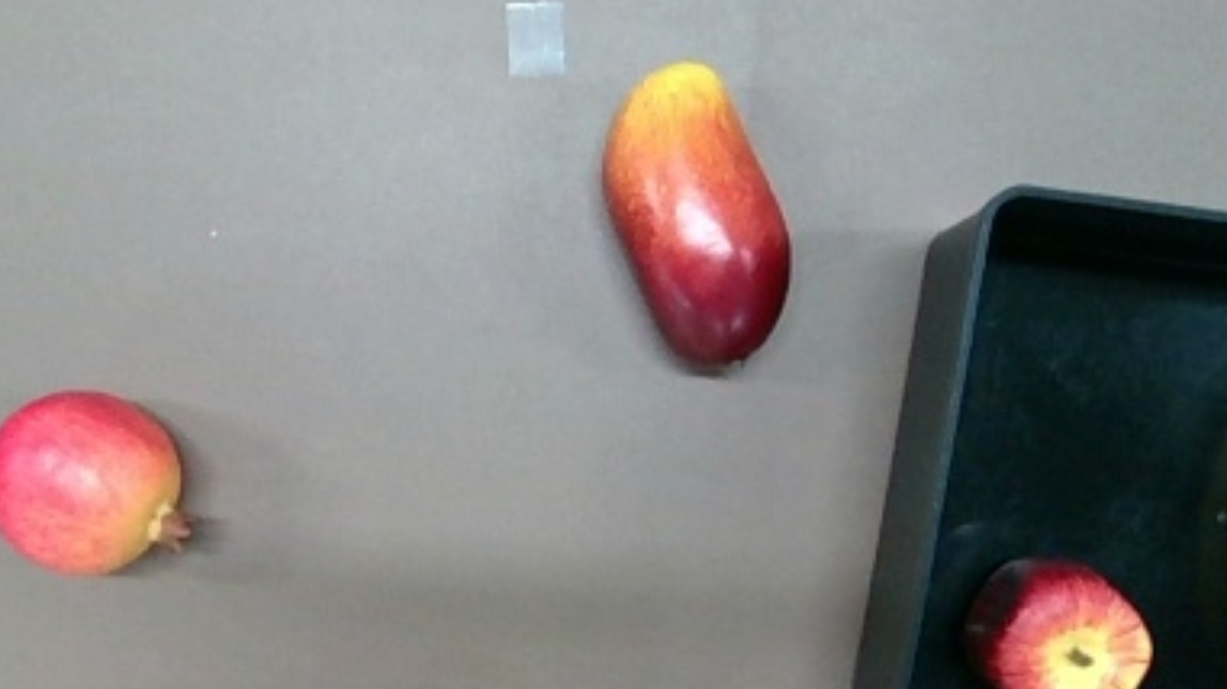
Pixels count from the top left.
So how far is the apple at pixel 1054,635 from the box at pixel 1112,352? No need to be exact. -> 5in.
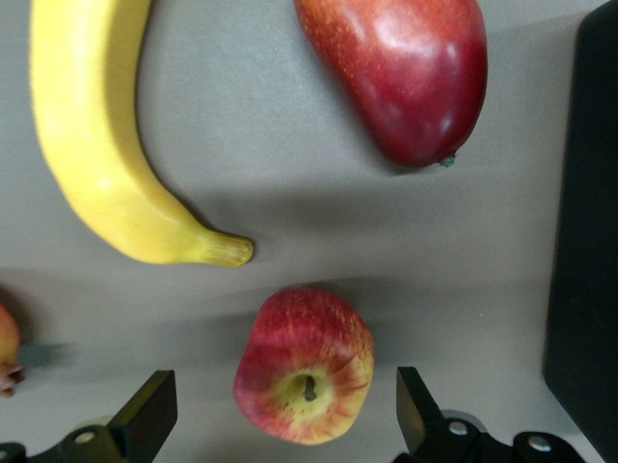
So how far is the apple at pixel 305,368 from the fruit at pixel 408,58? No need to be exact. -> 5in.
